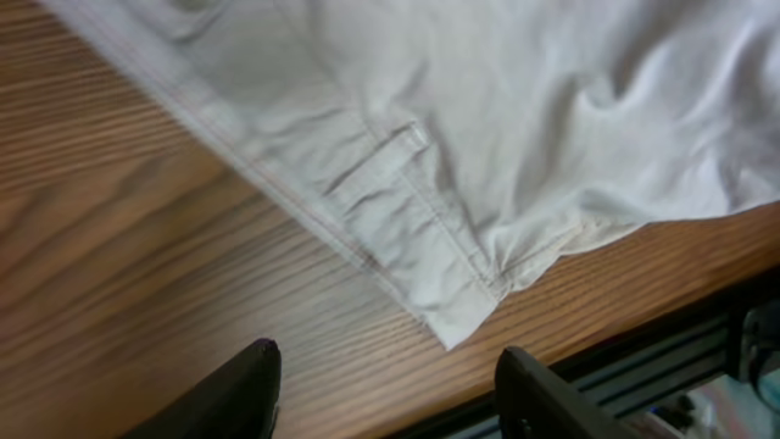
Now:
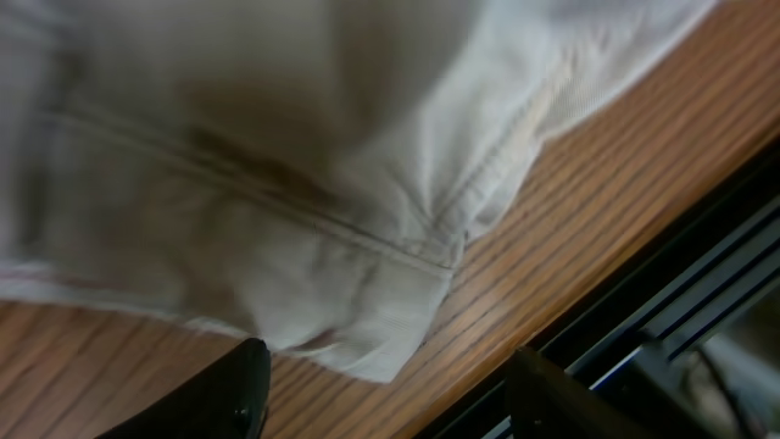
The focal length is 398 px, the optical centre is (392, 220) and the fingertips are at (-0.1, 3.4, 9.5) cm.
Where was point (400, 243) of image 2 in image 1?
[484, 276]
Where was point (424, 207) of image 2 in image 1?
[502, 263]
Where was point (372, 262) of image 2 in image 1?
[469, 279]
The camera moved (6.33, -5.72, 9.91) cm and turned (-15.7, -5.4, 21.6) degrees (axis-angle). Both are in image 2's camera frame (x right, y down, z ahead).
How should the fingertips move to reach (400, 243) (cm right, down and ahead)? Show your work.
Match in image 1: (484, 276)
Lens distortion: small
Corrected for the turn = (484, 276) rotated by (15.7, 5.4, -21.6) degrees = (519, 122)
Parallax in y = 122 - 243 = -121 px
Pixels from centre = 122 - 220 = -98 px
Depth = (focal length * move down - pixels from centre * move ahead) / parallax = (398 * (-5.72) - (-98) * 9.91) / (-121) = (-2276.56 - (-971.18)) / (-121) = -1305.38 / (-121) = 10.8 cm
Right of the camera = (x - centre x) * depth / focal length = (400 - 392) * 10.8 / 398 = 0.2 cm
Down from the camera = (y - centre y) * depth / focal length = (243 - 220) * 10.8 / 398 = 0.6 cm
From the fingertips = (right, down, depth) - fingertips = (0.2, 0.6, 10.8) - (-0.1, 3.4, 9.5) = (0.3, -2.8, 1.3) cm
Is that point where the fingertips would close? no
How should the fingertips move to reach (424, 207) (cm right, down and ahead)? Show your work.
Match in image 1: (502, 263)
Lens distortion: small
Corrected for the turn = (502, 263) rotated by (15.7, 5.4, -21.6) degrees = (534, 102)
Parallax in x = 534 - 424 = 110 px
Pixels from centre = 534 - 392 = 142 px
Depth = (focal length * move right - pixels from centre * move ahead) / parallax = (398 * 6.33 - 142 * 9.91) / 110 = (2519.34 - 1407.22) / 110 = 1112.12 / 110 = 10.1 cm
Right of the camera = (x - centre x) * depth / focal length = (424 - 392) * 10.1 / 398 = 0.8 cm
Down from the camera = (y - centre y) * depth / focal length = (207 - 220) * 10.1 / 398 = -0.3 cm
From the fingertips = (right, down, depth) - fingertips = (0.8, -0.3, 10.1) - (-0.1, 3.4, 9.5) = (0.9, -3.7, 0.6) cm
Is that point where the fingertips would close? no
